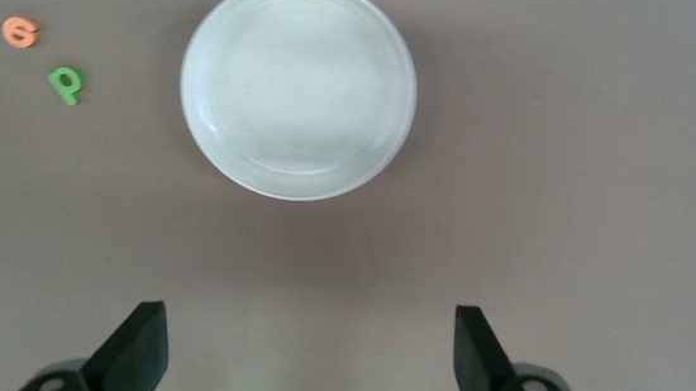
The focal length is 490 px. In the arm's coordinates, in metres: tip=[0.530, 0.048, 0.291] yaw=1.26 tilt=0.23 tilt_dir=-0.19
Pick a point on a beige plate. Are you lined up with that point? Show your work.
Beige plate: pixel (299, 90)
Where the gripper would land: (322, 93)
Offset right in the picture ≈ -0.021 m
Offset up in the picture ≈ 0.004 m
Picture right, in the arm's axes = (cos(yaw), sin(yaw)) = (cos(1.26), sin(1.26)) = (0.306, 0.952)
Picture up, in the arm's axes = (-sin(yaw), cos(yaw)) = (-0.952, 0.306)
Move = offset right × picture right + offset up × picture up = -0.021 × (0.306, 0.952) + 0.004 × (-0.952, 0.306) = (-0.010, -0.019) m
Target = tip + move = (0.530, 0.048) + (-0.010, -0.019) = (0.520, 0.029) m
Distance to move = √((-0.010)² + (-0.019)²) = 0.021 m
Lined up (within 0.02 m)? 0.021 ≥ 0.02, so no
